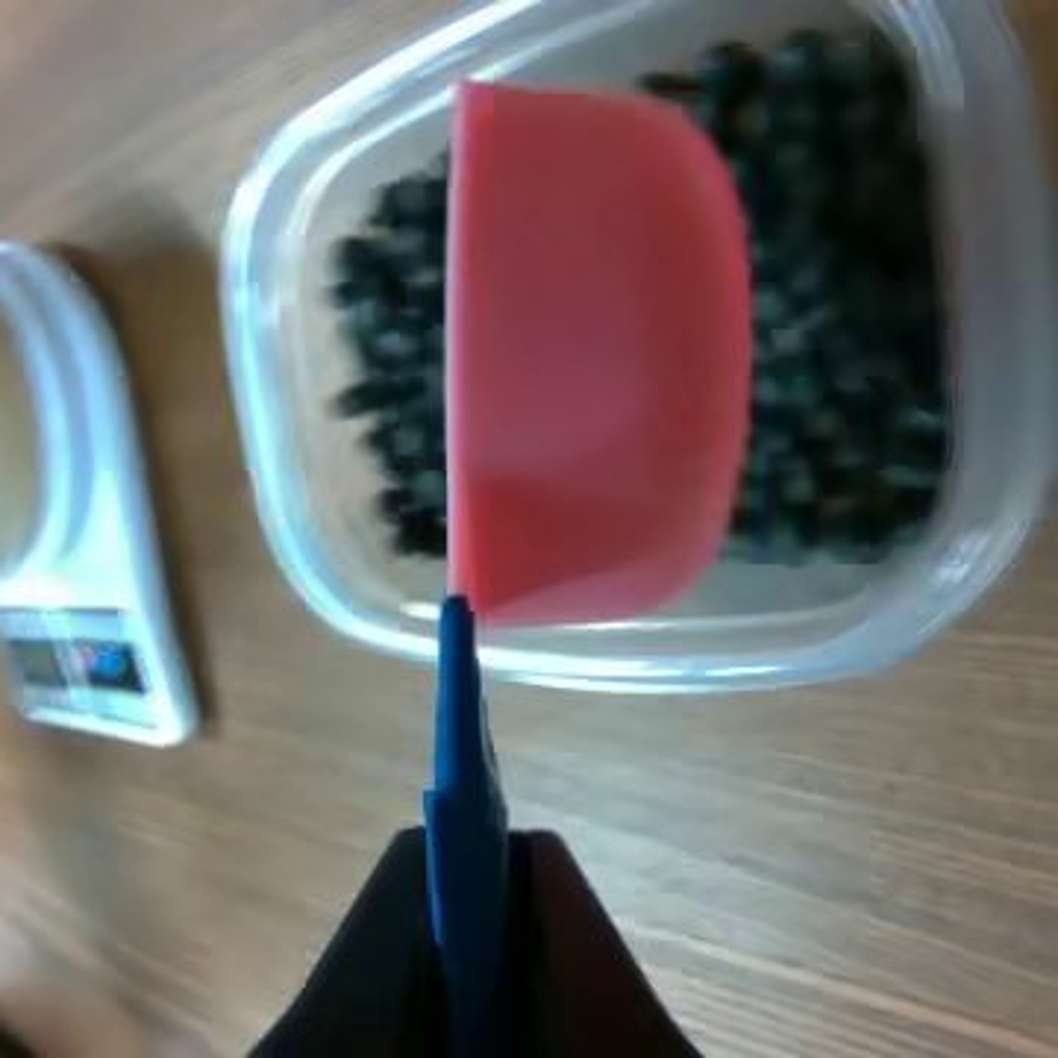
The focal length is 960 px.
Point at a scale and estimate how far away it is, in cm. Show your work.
Location: (77, 615)
Edge pixels: (1, 245), (107, 736)
Size in pixels = √((107 − 1)² + (736 − 245)²) = 502 px
True size ≈ 21.7 cm
Distance = focal length × true size / size in pixels = 960 × 21.7 / 502 = 41.5 cm
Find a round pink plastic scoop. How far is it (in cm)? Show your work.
Location: (601, 336)
Edge pixels: (448, 354), (750, 354)
Size in pixels = 750 − 448 = 302 px
True size ≈ 3.9 cm
Distance = focal length × true size / size in pixels = 960 × 3.9 / 302 = 12.4 cm
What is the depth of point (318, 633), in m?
0.343
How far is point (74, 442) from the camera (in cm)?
37.3
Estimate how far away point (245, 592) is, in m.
0.368
